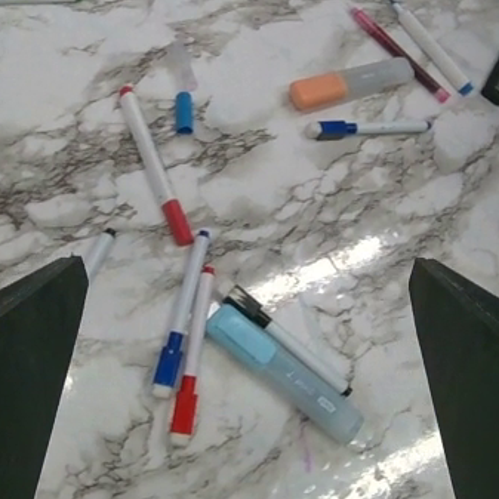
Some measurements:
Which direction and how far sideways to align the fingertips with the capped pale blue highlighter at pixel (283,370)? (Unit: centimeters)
right: 1.4 centimeters

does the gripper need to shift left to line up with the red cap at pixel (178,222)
yes

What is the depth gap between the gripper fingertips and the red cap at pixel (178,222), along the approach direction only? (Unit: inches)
6.2 inches

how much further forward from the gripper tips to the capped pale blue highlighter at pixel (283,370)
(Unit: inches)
2.8 inches

